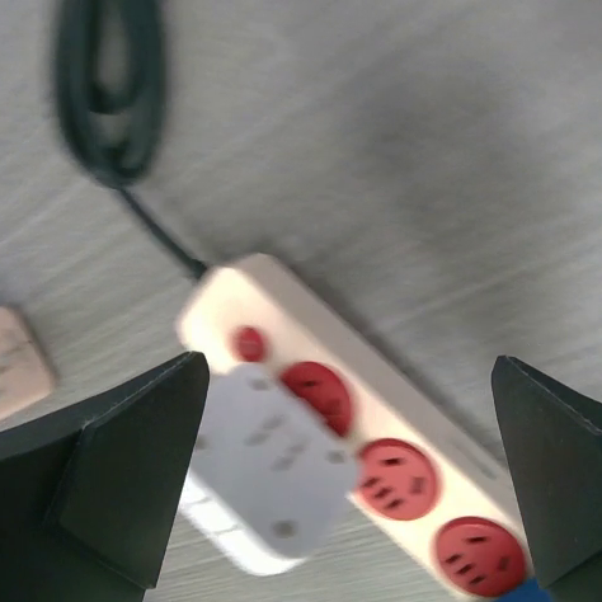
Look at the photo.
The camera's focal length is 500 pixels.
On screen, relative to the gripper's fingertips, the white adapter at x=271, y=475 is lower.
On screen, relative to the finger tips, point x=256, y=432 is lower.
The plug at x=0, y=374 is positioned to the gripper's left.
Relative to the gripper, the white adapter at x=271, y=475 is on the left.
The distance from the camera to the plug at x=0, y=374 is 258 millimetres.
